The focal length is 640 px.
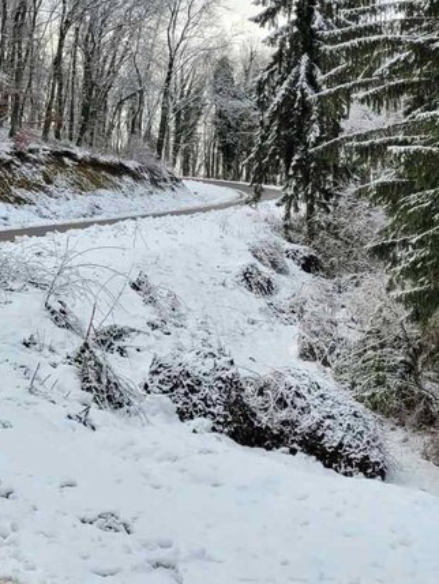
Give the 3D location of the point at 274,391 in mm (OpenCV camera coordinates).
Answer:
(714, 1301, 8695)

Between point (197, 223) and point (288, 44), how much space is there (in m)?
7.59

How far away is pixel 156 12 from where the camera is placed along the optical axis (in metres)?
39.7

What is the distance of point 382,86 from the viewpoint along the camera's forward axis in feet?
41.4

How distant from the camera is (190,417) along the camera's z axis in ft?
25.2

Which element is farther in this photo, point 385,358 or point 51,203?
point 51,203

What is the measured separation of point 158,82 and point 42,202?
31149 mm

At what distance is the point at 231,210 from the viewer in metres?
25.0

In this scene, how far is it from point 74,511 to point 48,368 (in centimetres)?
285

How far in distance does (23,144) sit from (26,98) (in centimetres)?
671

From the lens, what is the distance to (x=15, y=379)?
6857 mm

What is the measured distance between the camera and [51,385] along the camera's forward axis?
6.97 m

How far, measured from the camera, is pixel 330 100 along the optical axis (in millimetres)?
13272

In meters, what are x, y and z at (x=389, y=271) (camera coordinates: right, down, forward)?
(3.35, -0.44, 13.02)

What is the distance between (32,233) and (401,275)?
9005 mm

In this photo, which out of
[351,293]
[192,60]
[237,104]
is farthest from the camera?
[237,104]

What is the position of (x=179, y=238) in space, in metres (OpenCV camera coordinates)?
(-1.11, -1.47, 17.12)

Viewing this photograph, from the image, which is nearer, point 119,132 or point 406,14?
point 406,14

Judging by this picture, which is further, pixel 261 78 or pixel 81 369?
pixel 261 78

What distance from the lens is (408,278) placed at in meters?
11.5

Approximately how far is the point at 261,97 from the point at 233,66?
40724 mm

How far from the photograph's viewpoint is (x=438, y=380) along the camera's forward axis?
13.7 meters

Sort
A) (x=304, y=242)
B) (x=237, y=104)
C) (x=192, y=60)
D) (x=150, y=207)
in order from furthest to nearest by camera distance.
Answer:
(x=237, y=104) → (x=192, y=60) → (x=150, y=207) → (x=304, y=242)
